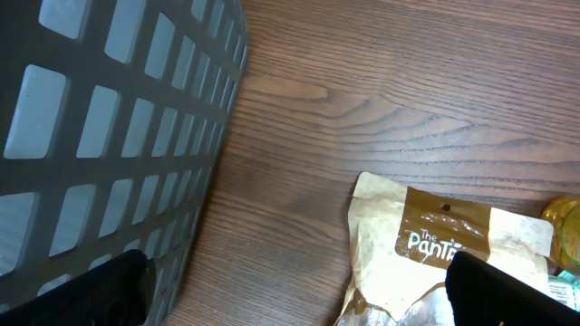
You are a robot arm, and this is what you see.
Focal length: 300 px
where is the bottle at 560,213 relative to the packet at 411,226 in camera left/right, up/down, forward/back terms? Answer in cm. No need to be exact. Right by 11 cm, up by 1 cm, back by 1 cm.
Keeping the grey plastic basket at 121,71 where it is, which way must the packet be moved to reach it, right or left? Left.
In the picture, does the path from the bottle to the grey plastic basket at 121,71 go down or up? Up.
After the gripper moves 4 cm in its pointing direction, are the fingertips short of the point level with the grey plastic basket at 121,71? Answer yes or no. Yes.
